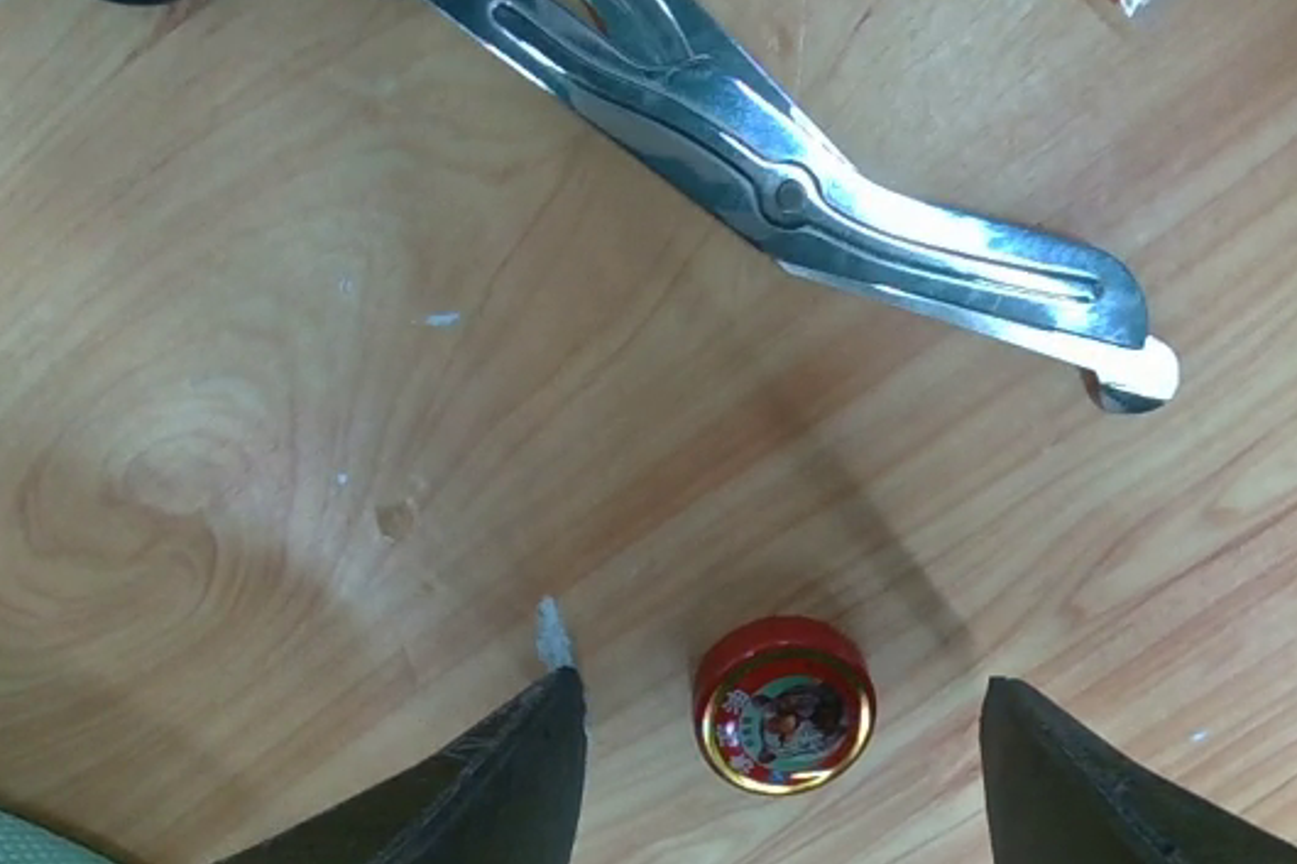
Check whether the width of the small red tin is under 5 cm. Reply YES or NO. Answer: YES
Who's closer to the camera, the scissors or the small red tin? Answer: the scissors
